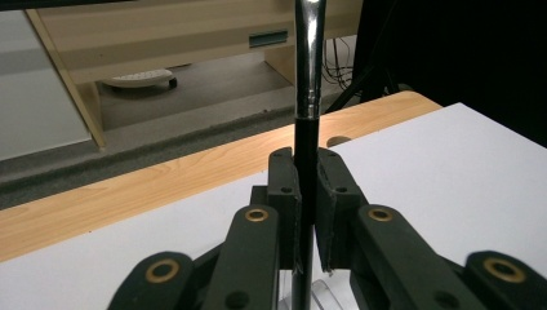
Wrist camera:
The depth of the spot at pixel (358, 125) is 47.8cm.
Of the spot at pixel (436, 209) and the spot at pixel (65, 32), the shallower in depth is the spot at pixel (436, 209).
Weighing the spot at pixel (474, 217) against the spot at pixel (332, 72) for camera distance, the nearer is the spot at pixel (474, 217).
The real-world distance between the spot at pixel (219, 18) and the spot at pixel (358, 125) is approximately 102.1cm.
